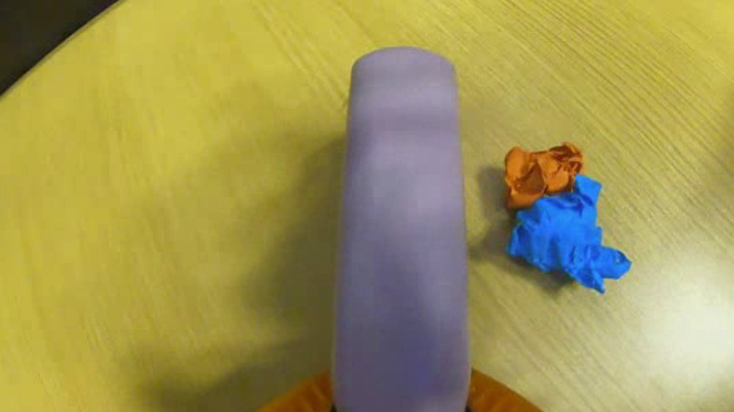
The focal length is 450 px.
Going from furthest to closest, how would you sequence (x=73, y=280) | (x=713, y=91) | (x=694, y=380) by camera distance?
1. (x=73, y=280)
2. (x=713, y=91)
3. (x=694, y=380)

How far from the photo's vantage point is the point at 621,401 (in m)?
0.135

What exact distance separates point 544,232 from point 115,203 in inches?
8.22

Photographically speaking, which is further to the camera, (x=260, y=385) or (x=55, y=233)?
(x=55, y=233)

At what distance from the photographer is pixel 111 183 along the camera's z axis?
21.5 centimetres

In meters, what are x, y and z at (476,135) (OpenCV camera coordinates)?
(0.047, -0.034, 0.181)

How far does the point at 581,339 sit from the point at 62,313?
254mm

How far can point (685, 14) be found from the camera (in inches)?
7.19

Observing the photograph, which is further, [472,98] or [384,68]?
[472,98]

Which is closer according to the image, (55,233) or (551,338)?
(551,338)

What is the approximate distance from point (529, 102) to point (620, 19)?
3.41 inches

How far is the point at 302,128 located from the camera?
0.200m

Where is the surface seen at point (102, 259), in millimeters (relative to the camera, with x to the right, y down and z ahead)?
(-138, 34, 200)

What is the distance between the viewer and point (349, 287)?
11.0cm

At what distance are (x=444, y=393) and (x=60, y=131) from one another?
29.0cm

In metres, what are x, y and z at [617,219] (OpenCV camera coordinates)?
(0.101, 0.008, 0.158)

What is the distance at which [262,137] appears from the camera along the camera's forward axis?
8.00 inches

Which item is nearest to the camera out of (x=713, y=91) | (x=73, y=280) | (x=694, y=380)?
(x=694, y=380)

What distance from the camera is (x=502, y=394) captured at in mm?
112

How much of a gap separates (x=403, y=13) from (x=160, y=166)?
0.157m

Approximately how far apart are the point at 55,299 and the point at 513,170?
248 millimetres

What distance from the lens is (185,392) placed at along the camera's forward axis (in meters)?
0.170

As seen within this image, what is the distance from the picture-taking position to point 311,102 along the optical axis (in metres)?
0.204
